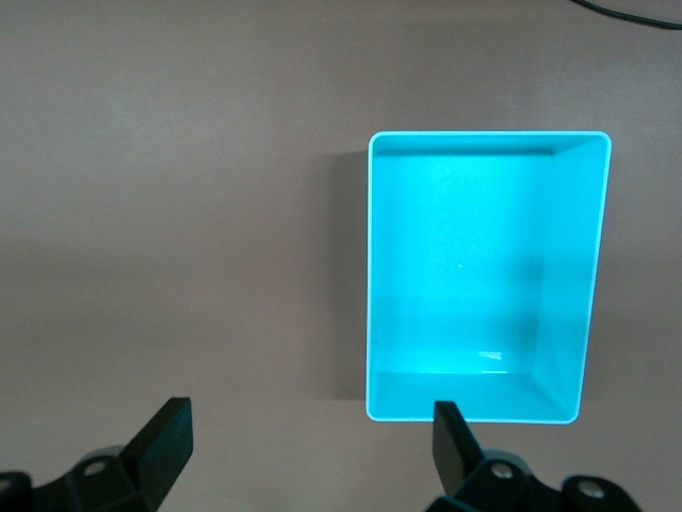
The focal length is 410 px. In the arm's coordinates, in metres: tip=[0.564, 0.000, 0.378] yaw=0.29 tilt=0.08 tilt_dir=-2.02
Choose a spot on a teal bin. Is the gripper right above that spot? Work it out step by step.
Teal bin: pixel (484, 219)
Going straight down, the gripper lands at: (346, 259)
Offset right in the picture ~ 0.161 m
Offset up in the picture ~ 0.047 m
Picture right, in the arm's axes = (cos(yaw), sin(yaw)) = (cos(0.29), sin(0.29)) = (0.958, 0.286)
Picture up, in the arm's axes = (-sin(yaw), cos(yaw)) = (-0.286, 0.958)
Move = offset right * picture right + offset up * picture up = 0.161 * (0.958, 0.286) + 0.047 * (-0.286, 0.958) = (0.141, 0.091) m
Goal = tip + move = (0.564, 0.000) + (0.141, 0.091) = (0.705, 0.091) m
Length of the move = sqrt(0.141**2 + 0.091**2) = 0.168 m
Lined up (within 0.02 m)? 0.168 >= 0.02, so no
